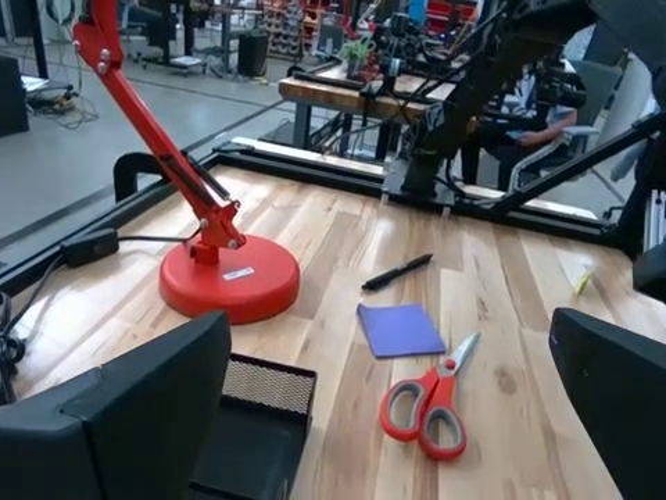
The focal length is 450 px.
Distance, the spot at pixel <283, 439> to the separate pen at pixel <397, 271> (centimeters)? 28
How far off is the spot at pixel <611, 372> from whoever took this picture (centimeters)? 8
Given the separate pen at pixel <397, 271> and the spot at pixel <283, 439>, return the one farther from the camera. separate pen at pixel <397, 271>
Which is further off, the spot at pixel <27, 447> or the spot at pixel <67, 371>? spot at pixel <67, 371>
